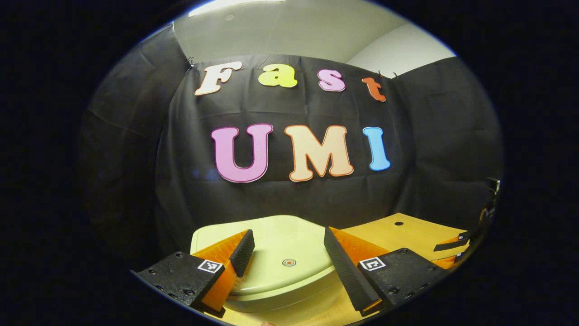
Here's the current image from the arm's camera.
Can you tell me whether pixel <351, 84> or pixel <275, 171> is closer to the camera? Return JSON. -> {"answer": "pixel <275, 171>"}
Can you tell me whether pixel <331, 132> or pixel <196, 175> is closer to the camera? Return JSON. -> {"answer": "pixel <196, 175>"}
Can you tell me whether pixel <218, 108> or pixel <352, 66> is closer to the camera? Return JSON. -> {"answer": "pixel <218, 108>"}
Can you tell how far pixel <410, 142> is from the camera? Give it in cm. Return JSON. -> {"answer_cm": 79.4}
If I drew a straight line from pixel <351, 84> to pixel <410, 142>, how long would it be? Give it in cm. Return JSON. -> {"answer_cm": 65.1}
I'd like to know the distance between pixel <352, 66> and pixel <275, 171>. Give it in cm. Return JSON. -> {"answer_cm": 112.2}
